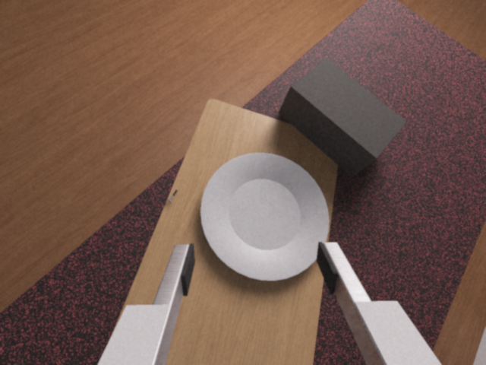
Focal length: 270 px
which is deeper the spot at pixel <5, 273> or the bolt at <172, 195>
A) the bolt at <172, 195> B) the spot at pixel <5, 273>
B

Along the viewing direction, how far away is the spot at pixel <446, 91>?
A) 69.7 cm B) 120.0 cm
A

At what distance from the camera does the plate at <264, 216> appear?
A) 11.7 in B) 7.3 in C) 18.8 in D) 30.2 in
C

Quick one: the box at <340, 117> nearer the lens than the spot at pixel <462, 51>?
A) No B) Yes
B

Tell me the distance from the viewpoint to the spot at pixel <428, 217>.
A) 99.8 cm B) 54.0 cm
B

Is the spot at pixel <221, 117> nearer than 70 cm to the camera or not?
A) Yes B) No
A

